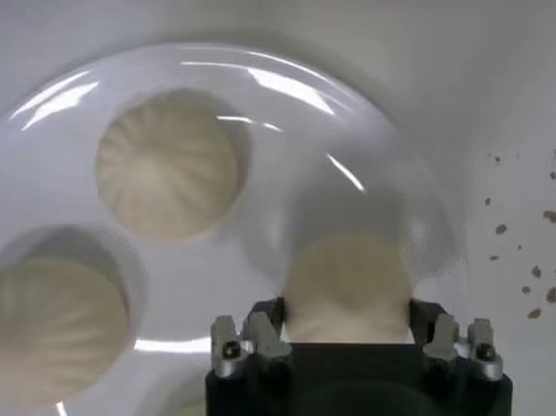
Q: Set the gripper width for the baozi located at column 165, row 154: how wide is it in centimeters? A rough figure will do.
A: 8
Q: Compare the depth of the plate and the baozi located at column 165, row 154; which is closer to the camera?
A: baozi
